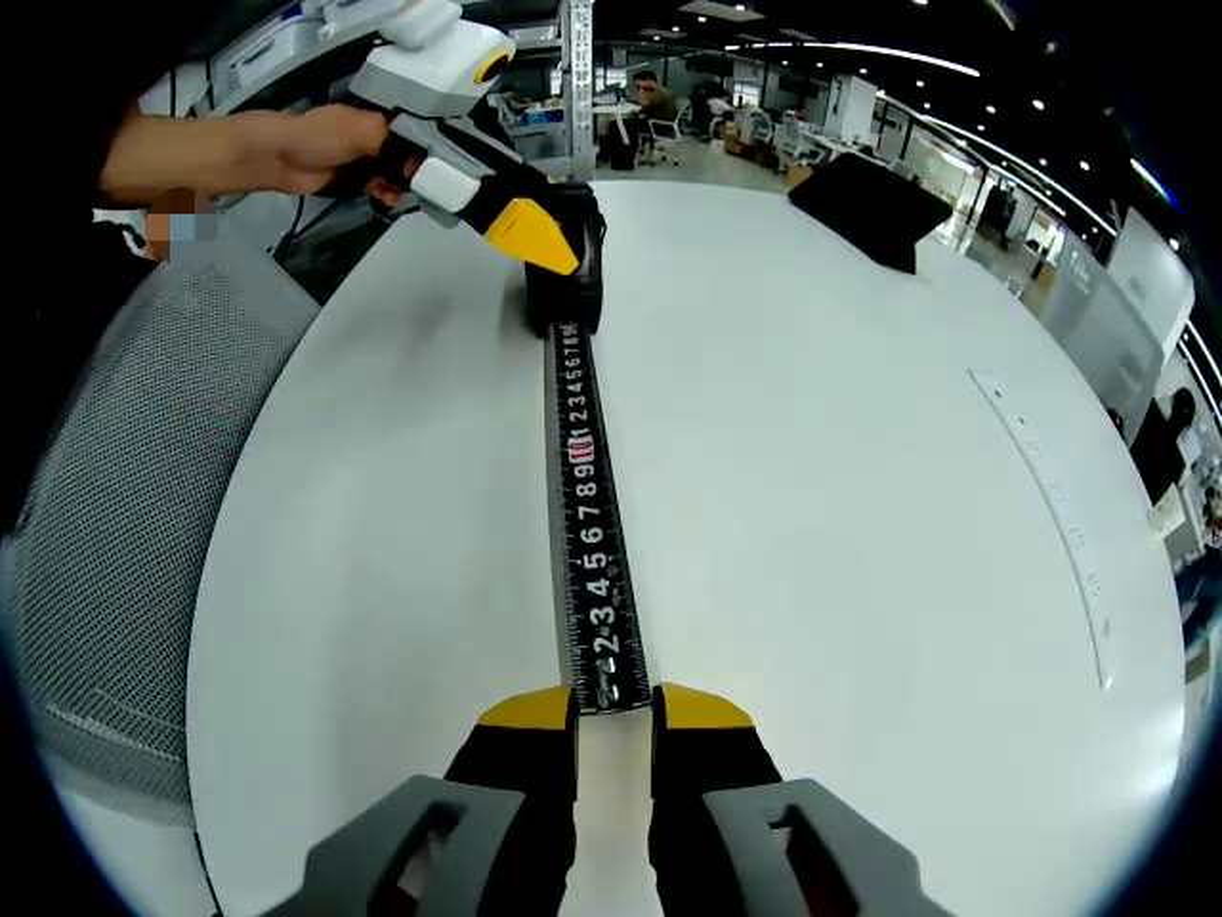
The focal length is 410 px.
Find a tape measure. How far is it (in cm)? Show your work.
Pixel: (587, 530)
Endpoints: (552, 523), (618, 511)
Size in the image = √((618 − 552)² + (523 − 511)²) = 67 px
True size ≈ 2.5 cm
Depth = focal length × true size ÷ size in the image = 410 × 2.5 ÷ 67 = 15.3 cm
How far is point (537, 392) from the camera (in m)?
0.202
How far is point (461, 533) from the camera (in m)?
0.157
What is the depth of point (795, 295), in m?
0.264
